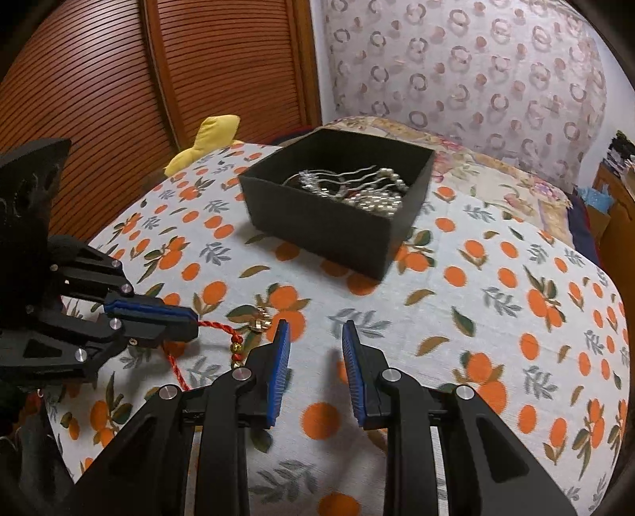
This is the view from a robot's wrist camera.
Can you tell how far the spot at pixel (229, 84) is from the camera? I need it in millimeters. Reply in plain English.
The spot at pixel (229, 84) lies at roughly 712mm from the camera.
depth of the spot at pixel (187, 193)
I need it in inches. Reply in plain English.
The spot at pixel (187, 193) has a depth from the camera of 11.6in.
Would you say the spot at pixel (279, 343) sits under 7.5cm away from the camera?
no
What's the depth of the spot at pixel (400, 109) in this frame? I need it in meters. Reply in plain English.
The spot at pixel (400, 109) is at a depth of 1.594m.
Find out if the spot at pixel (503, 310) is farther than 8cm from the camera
yes
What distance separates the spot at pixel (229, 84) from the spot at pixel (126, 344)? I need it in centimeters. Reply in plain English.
The distance of the spot at pixel (229, 84) from the spot at pixel (126, 344) is about 100.4cm.
